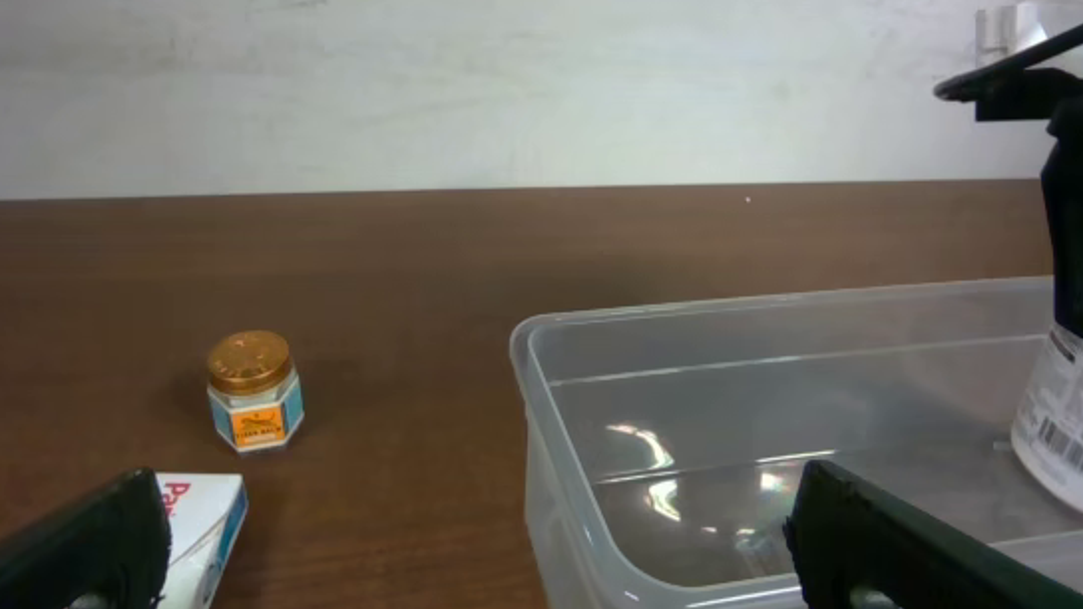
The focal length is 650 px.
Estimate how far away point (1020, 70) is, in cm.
28.2
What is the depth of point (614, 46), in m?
0.59
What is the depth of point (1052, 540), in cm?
19.2
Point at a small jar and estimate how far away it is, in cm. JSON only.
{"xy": [255, 389], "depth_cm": 30.5}
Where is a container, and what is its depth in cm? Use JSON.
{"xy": [689, 397], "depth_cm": 29.6}
